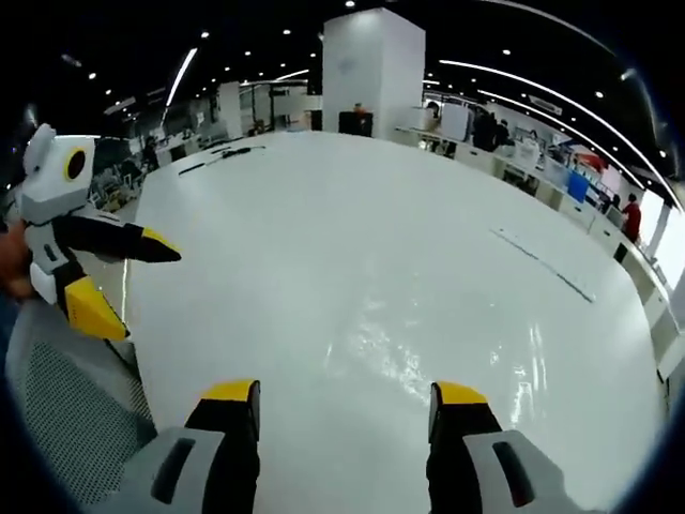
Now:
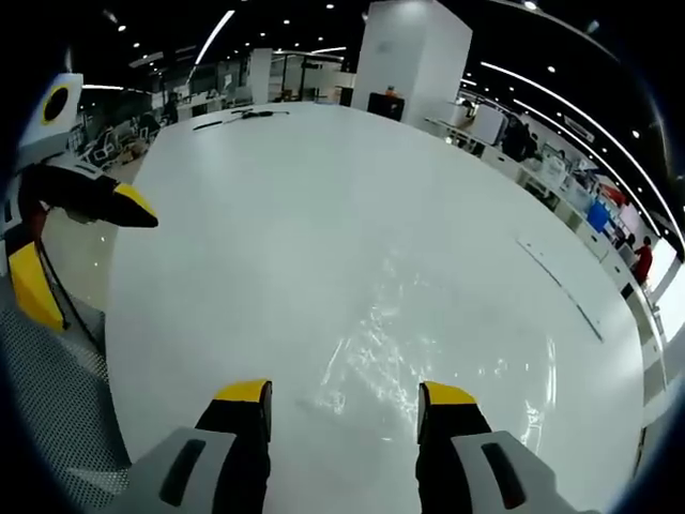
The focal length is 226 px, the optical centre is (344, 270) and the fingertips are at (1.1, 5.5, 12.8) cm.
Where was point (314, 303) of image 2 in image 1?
[313, 315]
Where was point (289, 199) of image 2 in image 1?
[279, 226]
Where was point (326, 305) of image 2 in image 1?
[324, 316]
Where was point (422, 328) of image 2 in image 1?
[411, 326]
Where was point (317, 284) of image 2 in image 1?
[313, 298]
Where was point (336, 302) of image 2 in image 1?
[332, 312]
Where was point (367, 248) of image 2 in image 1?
[353, 261]
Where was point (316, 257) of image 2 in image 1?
[309, 274]
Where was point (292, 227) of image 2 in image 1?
[285, 249]
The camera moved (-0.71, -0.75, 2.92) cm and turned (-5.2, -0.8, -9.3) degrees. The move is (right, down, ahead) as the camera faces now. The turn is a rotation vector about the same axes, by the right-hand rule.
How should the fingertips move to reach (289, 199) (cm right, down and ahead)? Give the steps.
In image 1: (279, 226)
Lens distortion: small
With the camera's turn undone = (279, 226) rotated by (5.2, 0.8, 9.3) degrees = (291, 195)
Disparity in y = 195 - 199 = -4 px, too small to triangulate
Estimated depth ≈ 28.9 cm
Right of the camera ≈ -7.4 cm
Down from the camera ≈ -9.6 cm
From the fingertips = (right, down, depth) - fingertips = (-7.4, -9.6, 28.9) - (1.1, 5.5, 12.8) = (-8.5, -15.1, 16.1) cm
Would the fingertips close on that exact spot? no
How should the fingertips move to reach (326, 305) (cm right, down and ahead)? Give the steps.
In image 1: (324, 316)
Lens distortion: small
With the camera's turn undone = (324, 316) rotated by (5.2, 0.8, 9.3) degrees = (322, 292)
Disparity in y = 292 - 305 = -13 px
Pixels from centre = 292 - 270 = 22 px
Depth = (focal length * move down - pixels from centre * move ahead) / disparity = (226 * (-0.75) - 22 * 2.92) / (-13) = (-169.5 - 64.24) / (-13) = -233.74 / (-13) = 18.0 cm
Right of the camera = (x - centre x) * depth / focal length = (326 - 344) * 18.0 / 226 = -1.4 cm
Down from the camera = (y - centre y) * depth / focal length = (305 - 270) * 18.0 / 226 = 2.8 cm
From the fingertips = (right, down, depth) - fingertips = (-1.4, 2.8, 18.0) - (1.1, 5.5, 12.8) = (-2.5, -2.7, 5.2) cm
Would the fingertips close on that exact spot? no
